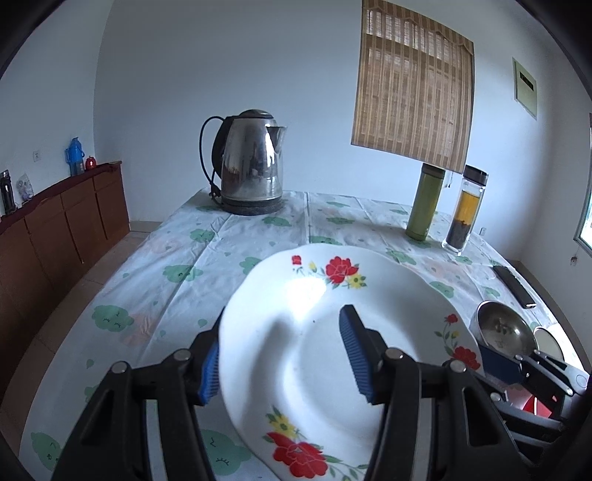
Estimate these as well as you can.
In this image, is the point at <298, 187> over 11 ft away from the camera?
No
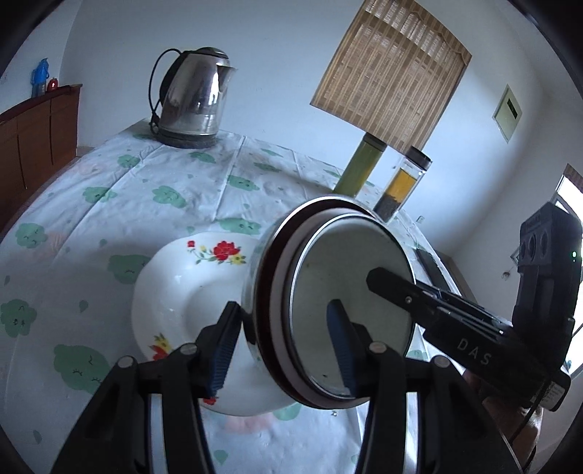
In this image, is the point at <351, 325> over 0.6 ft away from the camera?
No
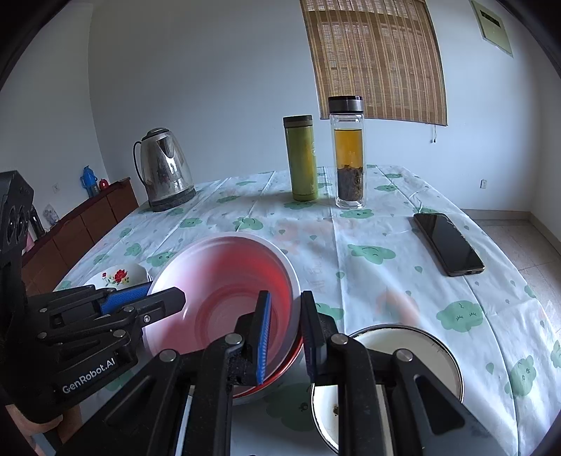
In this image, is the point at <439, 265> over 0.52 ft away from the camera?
Yes
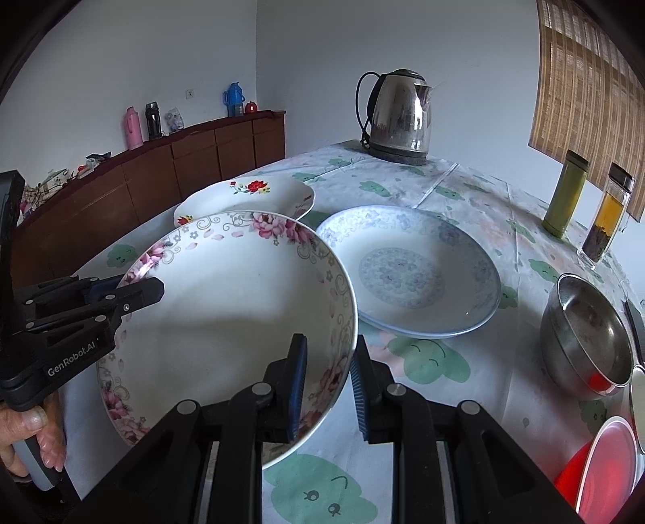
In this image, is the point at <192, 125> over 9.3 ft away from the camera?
No
